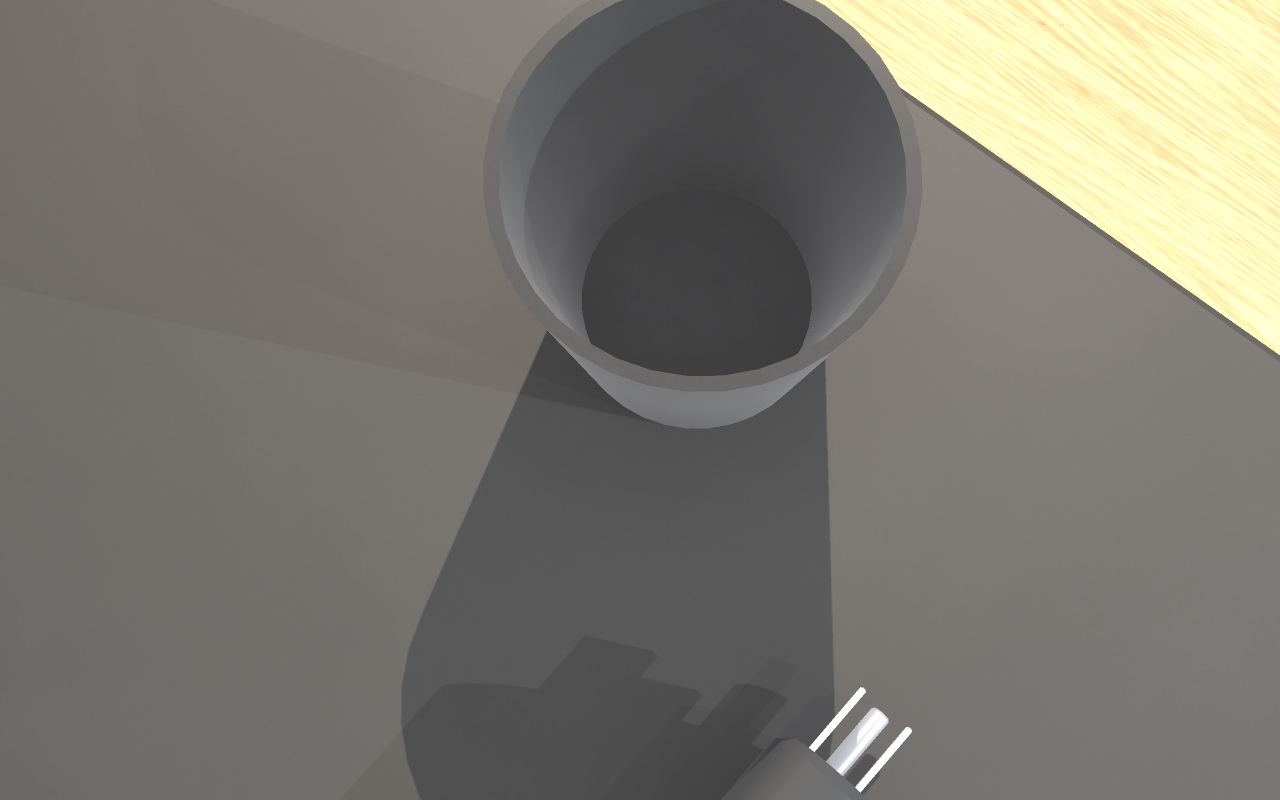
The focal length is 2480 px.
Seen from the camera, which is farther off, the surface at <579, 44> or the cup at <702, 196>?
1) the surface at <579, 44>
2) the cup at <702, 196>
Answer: 2
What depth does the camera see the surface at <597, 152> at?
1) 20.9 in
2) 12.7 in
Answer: 1
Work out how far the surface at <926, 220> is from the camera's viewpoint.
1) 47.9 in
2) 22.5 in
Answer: 2
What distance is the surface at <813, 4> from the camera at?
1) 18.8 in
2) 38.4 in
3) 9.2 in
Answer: 1
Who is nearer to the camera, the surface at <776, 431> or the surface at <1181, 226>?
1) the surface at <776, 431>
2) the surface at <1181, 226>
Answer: 1
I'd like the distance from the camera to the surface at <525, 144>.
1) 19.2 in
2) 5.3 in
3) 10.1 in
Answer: 1
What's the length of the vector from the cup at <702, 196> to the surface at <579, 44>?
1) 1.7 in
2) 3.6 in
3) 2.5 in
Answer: 2
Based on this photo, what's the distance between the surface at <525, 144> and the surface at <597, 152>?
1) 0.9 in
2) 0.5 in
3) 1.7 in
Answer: 3
